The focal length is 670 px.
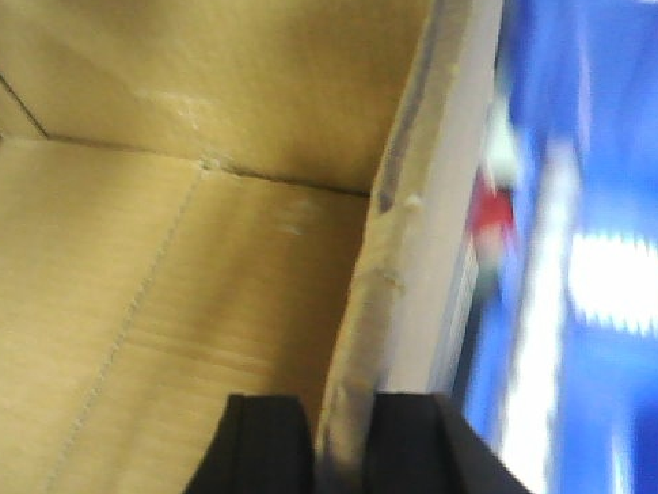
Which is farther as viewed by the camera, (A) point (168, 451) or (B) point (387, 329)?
(A) point (168, 451)

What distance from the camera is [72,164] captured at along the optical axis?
1.286 ft

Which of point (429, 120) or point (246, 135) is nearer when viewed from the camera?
point (429, 120)

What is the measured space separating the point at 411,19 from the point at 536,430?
0.938 feet

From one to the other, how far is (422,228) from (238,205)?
0.820 ft

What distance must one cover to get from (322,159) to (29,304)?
167mm

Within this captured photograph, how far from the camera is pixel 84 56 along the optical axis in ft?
1.078

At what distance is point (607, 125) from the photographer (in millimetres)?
554

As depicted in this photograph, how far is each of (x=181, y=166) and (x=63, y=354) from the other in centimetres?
12.1

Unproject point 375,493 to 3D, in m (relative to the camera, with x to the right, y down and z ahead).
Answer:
(0.006, 0.032, 0.087)

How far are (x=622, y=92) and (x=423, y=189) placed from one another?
1.520ft

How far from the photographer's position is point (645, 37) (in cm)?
47.3

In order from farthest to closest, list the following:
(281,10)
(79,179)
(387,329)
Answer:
(79,179)
(281,10)
(387,329)

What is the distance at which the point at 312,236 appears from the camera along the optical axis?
35.3cm

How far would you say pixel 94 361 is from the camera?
12.73 inches

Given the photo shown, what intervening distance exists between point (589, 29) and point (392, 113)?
0.822 feet

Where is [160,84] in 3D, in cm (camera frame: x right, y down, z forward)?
(-8.3, -8.0, 33.3)

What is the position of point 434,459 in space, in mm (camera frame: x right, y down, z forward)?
(15, 30, 95)

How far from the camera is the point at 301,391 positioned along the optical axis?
30.4 centimetres

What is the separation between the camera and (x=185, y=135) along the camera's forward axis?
362mm

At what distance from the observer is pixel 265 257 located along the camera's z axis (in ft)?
1.139

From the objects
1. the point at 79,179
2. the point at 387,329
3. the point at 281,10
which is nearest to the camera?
the point at 387,329
